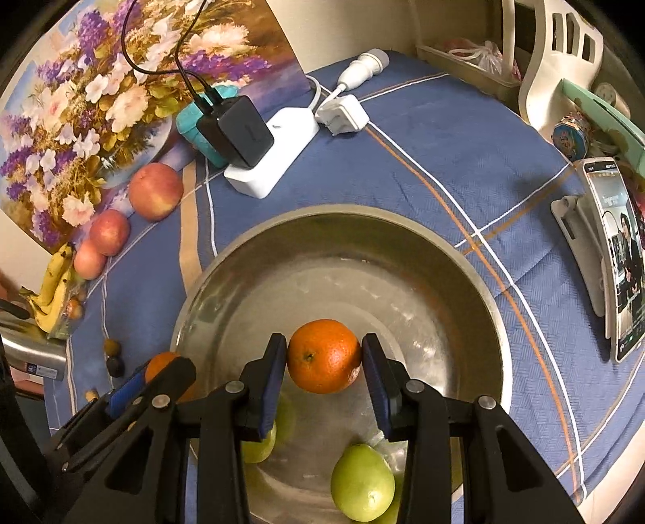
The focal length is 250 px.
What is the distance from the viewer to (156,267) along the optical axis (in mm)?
246

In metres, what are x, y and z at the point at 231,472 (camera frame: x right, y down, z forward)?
(-0.022, 0.047, 0.042)

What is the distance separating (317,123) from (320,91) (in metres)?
0.086

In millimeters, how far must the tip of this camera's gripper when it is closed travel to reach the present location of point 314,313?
49

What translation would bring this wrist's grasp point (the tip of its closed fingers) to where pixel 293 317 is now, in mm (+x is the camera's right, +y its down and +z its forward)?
(-22, -7, 51)

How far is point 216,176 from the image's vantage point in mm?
272

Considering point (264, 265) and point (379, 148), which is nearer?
point (264, 265)

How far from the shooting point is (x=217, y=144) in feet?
0.612

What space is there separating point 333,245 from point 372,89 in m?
0.253

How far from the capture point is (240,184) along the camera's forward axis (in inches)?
8.90

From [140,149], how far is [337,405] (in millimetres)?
410

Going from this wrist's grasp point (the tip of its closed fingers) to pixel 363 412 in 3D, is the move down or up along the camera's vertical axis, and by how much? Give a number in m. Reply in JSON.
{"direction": "down", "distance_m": 0.053}

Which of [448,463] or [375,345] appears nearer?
[448,463]

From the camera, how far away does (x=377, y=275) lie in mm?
169

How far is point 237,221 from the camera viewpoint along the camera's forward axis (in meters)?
0.230

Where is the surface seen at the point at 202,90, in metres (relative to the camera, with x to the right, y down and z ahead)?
(-0.165, -0.258, 0.239)

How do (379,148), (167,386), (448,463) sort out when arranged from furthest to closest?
(379,148), (167,386), (448,463)

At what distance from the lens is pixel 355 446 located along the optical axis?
123mm

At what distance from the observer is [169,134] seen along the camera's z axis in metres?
0.267

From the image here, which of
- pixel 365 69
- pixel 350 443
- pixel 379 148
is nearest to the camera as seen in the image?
pixel 350 443

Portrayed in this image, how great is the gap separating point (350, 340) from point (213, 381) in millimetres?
129

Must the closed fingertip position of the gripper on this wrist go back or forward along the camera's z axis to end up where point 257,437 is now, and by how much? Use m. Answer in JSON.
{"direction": "back", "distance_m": 0.066}

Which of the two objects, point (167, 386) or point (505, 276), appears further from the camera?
point (505, 276)

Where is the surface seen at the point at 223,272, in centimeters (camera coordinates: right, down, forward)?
(-7.6, -0.4, 18.1)

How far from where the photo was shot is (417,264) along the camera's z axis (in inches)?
5.94

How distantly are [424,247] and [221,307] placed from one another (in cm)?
15.6

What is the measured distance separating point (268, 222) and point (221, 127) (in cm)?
9.2
